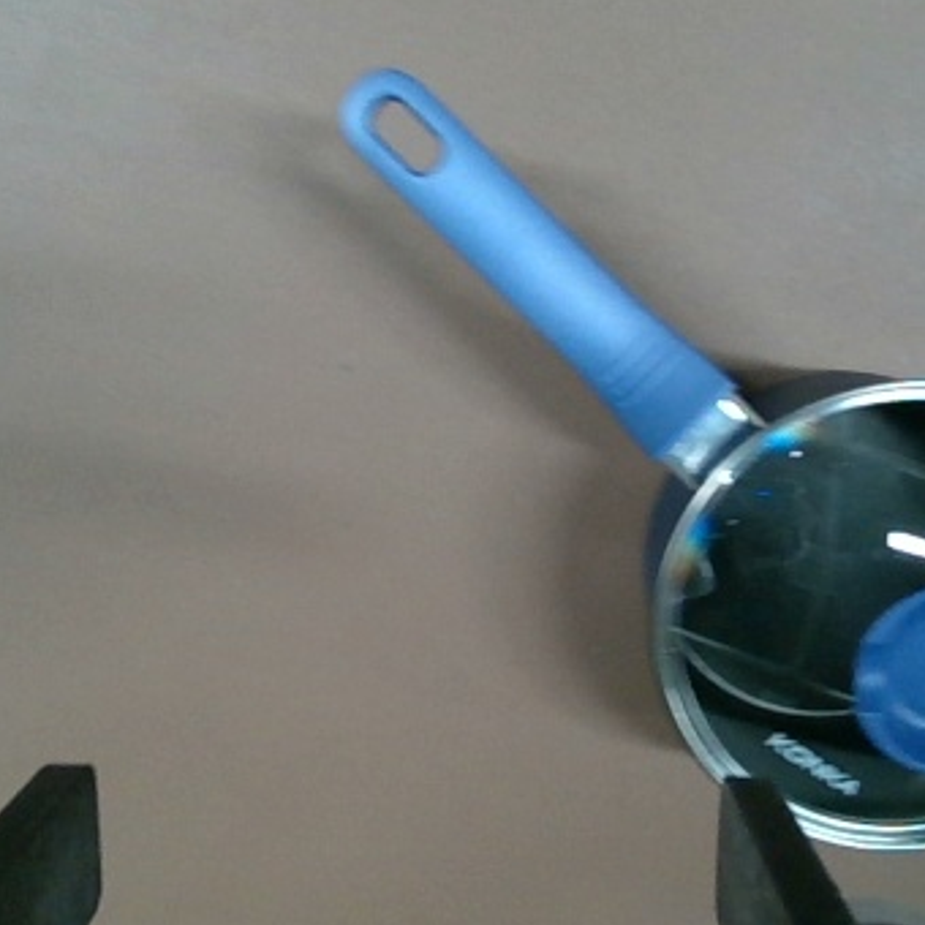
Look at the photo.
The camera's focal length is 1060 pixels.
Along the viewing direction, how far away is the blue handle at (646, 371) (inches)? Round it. 14
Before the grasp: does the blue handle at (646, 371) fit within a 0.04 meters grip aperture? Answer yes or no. yes
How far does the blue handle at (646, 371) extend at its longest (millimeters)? 155
